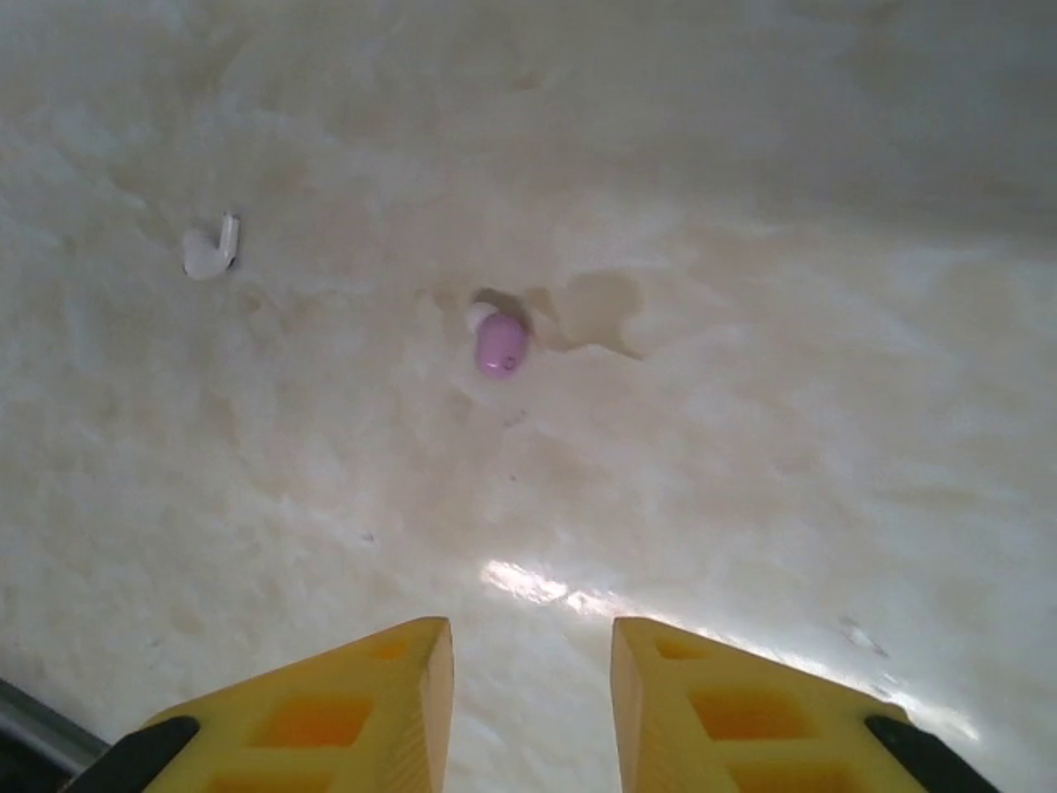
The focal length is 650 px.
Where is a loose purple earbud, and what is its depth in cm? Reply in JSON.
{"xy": [499, 344], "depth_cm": 21.5}
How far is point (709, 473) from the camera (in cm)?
20.3
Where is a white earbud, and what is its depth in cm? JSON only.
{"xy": [207, 250], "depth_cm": 27.2}
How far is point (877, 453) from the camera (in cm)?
18.2
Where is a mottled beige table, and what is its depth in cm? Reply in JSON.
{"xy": [793, 413], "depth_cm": 19.0}
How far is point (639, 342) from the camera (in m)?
0.21
